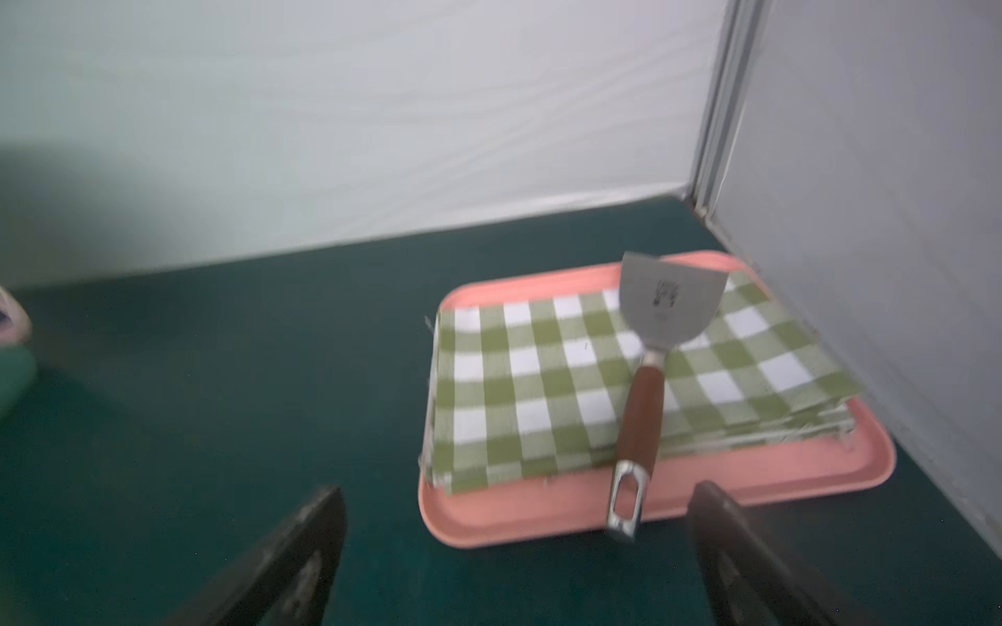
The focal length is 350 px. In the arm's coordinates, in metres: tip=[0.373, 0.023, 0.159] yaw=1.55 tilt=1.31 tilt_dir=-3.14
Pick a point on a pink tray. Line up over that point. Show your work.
Pink tray: at (760, 476)
Spot straight below the gripper: (539, 617)
Gap right in the picture ≈ 0.142 m
Gap up in the picture ≈ 0.062 m
Picture right, in the arm's axes = (cos(yaw), sin(yaw)) = (cos(1.55), sin(1.55)) = (0.021, 1.000)
Picture up, in the arm's axes = (-sin(yaw), cos(yaw)) = (-1.000, 0.021)
Move = gap right × picture right + gap up × picture up = 0.142 × (0.021, 1.000) + 0.062 × (-1.000, 0.021) = (-0.059, 0.143) m
Goal = tip + move = (0.373, 0.023) + (-0.059, 0.143) = (0.314, 0.166) m
Length of the move = √((-0.059)² + 0.143²) = 0.155 m
Lined up before the move (within 0.02 m)? 0.155 ≥ 0.02, so no
